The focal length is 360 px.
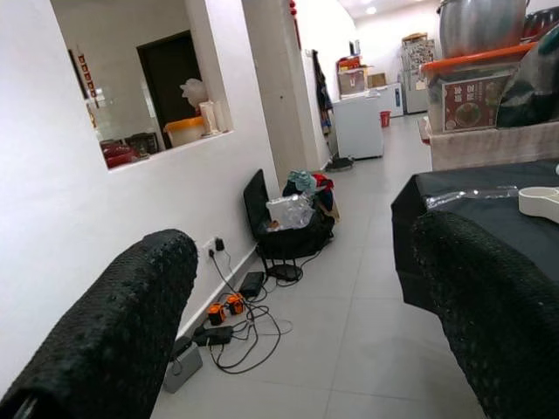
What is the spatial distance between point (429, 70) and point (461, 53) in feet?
0.456

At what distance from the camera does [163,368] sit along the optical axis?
7.9 cm

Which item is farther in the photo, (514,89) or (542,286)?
(514,89)

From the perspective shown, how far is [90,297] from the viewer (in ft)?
0.217

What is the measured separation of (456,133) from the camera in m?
1.332

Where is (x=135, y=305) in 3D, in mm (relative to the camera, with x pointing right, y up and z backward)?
(-28, -18, -67)

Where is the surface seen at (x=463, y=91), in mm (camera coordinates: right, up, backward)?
(654, 425, -1285)

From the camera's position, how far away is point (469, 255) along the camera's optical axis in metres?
0.078

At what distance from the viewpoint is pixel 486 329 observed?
0.228 feet

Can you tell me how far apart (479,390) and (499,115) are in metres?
1.448

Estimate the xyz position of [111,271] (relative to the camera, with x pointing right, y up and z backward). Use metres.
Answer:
(-0.036, -0.013, -0.075)

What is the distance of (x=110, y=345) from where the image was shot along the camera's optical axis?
5.9 centimetres

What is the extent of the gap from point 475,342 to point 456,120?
1.448m

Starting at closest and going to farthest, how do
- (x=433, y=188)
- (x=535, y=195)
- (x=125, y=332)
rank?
(x=125, y=332)
(x=535, y=195)
(x=433, y=188)

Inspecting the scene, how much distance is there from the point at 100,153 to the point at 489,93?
1330mm

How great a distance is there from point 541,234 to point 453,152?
2.857ft

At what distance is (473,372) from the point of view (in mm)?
75

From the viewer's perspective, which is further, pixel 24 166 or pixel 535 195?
pixel 24 166

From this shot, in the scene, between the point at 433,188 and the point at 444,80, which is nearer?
the point at 433,188

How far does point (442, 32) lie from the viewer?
135.3cm

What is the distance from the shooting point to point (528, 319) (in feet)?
0.203

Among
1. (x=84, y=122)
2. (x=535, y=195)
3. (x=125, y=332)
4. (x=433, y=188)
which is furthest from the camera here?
(x=84, y=122)

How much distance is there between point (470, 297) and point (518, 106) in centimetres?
145.3
